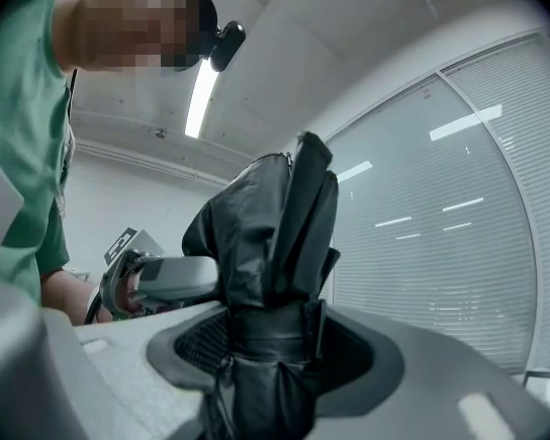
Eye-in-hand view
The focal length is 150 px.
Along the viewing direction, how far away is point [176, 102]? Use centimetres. 182.0
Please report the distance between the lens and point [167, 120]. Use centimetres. 210.1
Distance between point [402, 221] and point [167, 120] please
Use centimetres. 342.7
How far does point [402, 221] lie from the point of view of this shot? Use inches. 26.8
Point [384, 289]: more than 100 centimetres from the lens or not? No
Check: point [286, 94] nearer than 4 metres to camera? Yes
